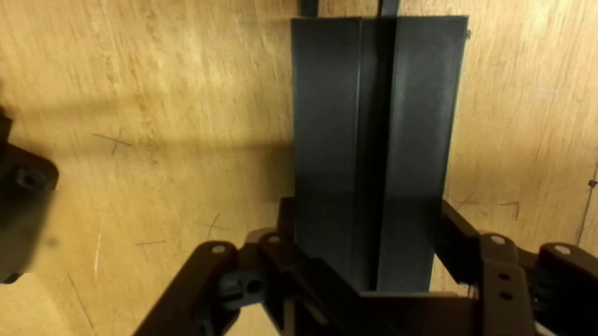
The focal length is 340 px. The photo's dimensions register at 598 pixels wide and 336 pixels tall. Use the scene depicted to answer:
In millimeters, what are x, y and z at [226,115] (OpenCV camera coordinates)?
(-37, -27, 169)

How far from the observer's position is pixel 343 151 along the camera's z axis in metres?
0.138

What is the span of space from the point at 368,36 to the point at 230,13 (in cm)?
6.3

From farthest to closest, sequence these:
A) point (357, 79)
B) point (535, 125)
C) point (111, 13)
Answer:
point (535, 125), point (111, 13), point (357, 79)

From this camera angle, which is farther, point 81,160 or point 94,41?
point 81,160

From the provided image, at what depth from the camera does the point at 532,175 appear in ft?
0.610

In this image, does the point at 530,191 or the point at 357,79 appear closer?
the point at 357,79

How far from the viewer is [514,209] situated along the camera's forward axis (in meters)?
0.194

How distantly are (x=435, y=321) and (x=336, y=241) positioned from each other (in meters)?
0.070

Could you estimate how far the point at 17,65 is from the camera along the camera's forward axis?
0.158m

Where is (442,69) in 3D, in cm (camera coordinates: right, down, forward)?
(5.2, -3.7, 12.6)

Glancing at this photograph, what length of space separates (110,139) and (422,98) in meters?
0.148

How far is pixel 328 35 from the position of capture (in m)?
0.123

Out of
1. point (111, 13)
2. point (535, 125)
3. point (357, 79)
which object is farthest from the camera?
point (535, 125)

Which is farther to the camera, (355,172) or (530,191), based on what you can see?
(530,191)

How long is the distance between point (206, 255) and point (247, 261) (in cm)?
1.5

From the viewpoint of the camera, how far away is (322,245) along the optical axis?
0.154 m

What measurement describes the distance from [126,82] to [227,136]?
2.07 inches

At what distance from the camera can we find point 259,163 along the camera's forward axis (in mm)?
180

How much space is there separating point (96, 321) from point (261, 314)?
4.15 inches

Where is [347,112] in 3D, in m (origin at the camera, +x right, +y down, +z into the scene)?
(0.018, -0.022, 0.133)

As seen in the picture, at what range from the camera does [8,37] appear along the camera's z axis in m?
0.153

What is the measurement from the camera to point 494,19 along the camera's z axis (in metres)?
0.155
